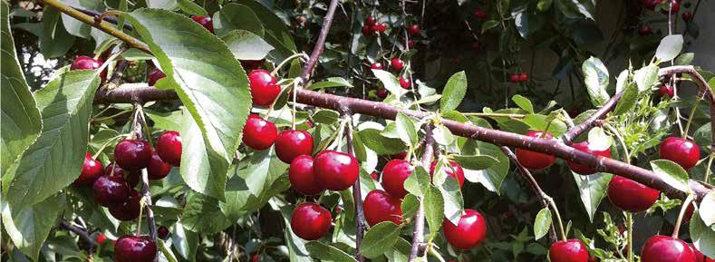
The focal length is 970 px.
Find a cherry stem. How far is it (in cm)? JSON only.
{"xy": [681, 215], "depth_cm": 40.4}
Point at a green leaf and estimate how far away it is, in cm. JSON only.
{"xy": [200, 91], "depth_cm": 37.4}
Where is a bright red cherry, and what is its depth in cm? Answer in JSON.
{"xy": [631, 195], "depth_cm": 45.6}
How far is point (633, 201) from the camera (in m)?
0.456
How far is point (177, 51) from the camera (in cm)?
37.6
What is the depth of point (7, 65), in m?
0.346
